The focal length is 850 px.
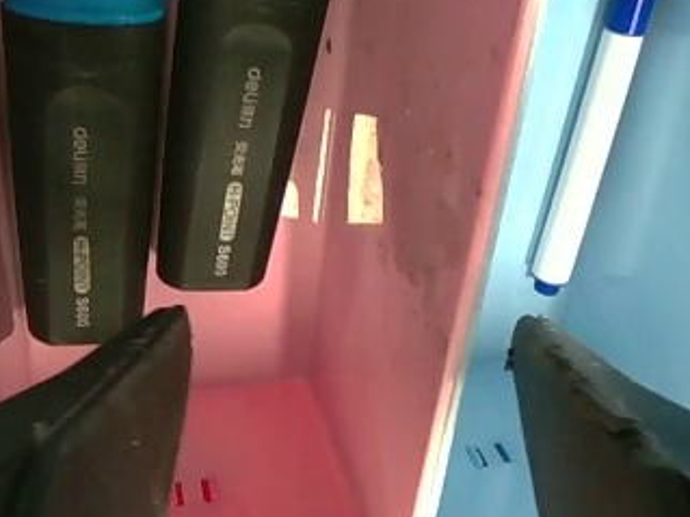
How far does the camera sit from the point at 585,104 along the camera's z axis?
199mm

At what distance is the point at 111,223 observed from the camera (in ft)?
0.516

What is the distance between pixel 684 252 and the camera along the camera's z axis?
0.625 feet

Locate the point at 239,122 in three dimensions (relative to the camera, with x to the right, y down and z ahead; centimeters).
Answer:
(-1.9, -2.5, 15.4)

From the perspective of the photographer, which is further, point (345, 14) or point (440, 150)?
point (345, 14)

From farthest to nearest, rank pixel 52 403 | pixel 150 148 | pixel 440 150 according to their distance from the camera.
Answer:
pixel 150 148, pixel 440 150, pixel 52 403

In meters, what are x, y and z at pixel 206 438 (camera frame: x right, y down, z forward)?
(-0.032, 0.041, 0.199)

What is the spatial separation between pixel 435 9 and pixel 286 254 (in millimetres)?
82

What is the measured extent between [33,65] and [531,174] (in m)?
0.120

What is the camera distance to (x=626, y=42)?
188mm

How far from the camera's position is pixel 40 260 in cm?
15.8

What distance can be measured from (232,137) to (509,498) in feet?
0.355

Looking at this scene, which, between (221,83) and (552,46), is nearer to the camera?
(221,83)

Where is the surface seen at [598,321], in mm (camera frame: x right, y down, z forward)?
(66, 16, 220)

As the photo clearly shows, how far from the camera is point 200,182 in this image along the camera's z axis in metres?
0.159

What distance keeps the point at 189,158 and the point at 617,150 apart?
0.353 feet

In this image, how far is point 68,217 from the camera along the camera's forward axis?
0.153m

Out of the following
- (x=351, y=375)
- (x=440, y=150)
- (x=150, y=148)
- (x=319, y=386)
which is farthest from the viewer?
(x=319, y=386)

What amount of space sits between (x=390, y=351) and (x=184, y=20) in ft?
0.231

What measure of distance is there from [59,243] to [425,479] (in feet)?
0.257

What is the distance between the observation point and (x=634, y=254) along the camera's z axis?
20.5 cm

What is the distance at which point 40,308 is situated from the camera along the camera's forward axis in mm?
164
